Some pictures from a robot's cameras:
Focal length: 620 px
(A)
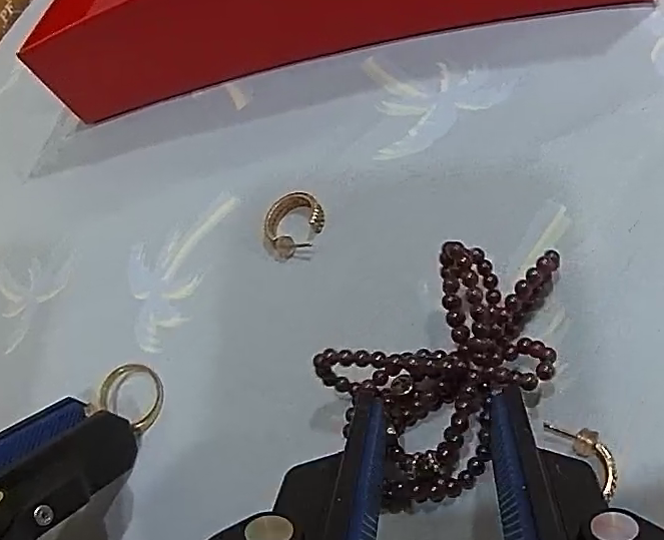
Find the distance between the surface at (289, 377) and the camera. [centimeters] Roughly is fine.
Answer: 15
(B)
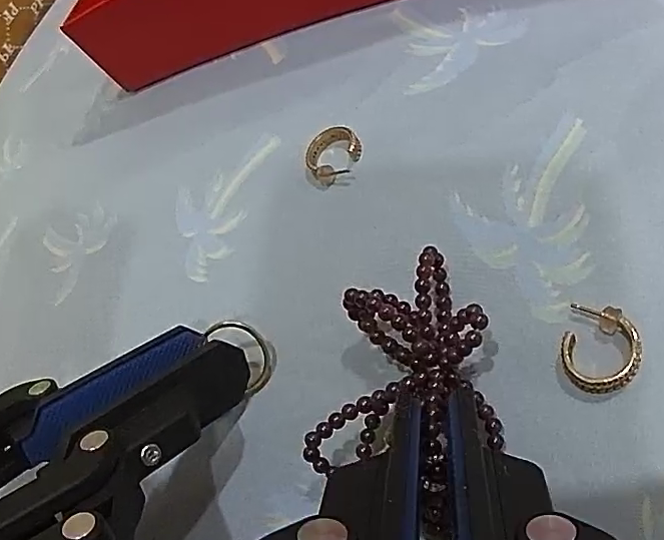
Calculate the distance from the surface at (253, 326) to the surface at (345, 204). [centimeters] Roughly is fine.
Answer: 4
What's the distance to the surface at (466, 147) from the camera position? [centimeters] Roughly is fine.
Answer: 17
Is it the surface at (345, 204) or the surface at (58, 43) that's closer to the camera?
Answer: surface at (345, 204)
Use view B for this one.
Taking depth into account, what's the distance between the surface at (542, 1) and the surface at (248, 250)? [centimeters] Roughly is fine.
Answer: 12
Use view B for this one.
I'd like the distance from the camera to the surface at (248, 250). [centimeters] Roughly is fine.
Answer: 19
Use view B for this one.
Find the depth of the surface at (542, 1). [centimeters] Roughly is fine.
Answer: 18
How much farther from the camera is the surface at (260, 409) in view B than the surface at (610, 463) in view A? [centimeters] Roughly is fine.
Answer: 5
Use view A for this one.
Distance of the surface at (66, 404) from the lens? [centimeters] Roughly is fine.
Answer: 17
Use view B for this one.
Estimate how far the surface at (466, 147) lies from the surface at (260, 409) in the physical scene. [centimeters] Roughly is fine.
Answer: 9
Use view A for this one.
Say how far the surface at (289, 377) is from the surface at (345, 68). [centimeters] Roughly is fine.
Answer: 11
